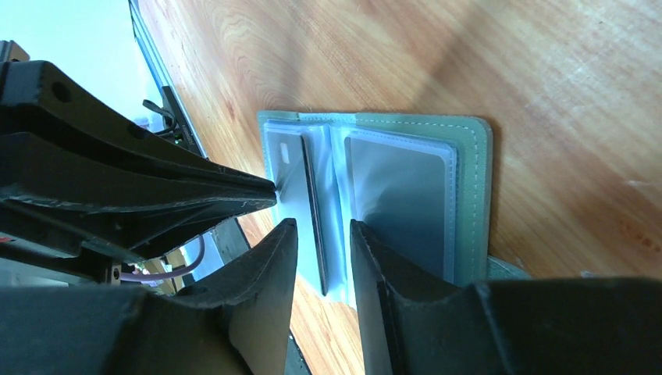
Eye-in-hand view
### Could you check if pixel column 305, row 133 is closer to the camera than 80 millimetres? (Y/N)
N

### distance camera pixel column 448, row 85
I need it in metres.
0.10 metres

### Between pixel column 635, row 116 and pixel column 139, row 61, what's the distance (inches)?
28 inches

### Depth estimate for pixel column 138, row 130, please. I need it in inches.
6 inches

